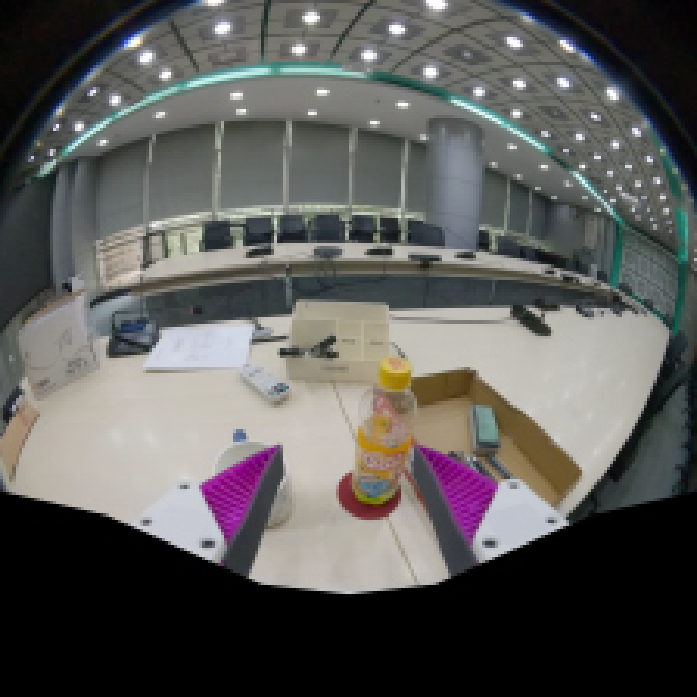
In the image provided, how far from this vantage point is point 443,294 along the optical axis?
7.291ft

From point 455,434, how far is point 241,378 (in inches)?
17.96

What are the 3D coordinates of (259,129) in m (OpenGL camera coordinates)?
(-1.683, 4.123, -3.633)

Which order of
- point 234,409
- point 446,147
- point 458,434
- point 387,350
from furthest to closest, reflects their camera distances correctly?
point 446,147
point 387,350
point 234,409
point 458,434

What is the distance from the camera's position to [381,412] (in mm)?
248

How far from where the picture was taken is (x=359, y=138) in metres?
4.48

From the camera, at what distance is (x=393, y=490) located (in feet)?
1.01

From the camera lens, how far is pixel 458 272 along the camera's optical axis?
2090mm

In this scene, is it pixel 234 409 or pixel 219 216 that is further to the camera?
pixel 219 216

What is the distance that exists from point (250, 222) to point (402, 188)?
3542 millimetres

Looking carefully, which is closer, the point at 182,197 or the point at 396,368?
the point at 396,368

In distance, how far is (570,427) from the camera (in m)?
0.43

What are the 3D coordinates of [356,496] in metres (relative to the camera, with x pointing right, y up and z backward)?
(0.010, -0.197, -0.323)

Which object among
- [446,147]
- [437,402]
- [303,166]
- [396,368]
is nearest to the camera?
[396,368]

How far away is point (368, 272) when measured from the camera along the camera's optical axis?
6.273 feet

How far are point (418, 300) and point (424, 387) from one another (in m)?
1.80

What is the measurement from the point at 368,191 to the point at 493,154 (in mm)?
3192

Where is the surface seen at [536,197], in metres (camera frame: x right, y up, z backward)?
(6.616, 5.286, -6.658)

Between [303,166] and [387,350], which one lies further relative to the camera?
[303,166]

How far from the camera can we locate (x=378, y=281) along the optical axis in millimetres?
1984

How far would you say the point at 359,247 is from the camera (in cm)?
231.7

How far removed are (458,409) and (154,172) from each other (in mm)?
5668

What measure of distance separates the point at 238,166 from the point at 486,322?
5.11 metres
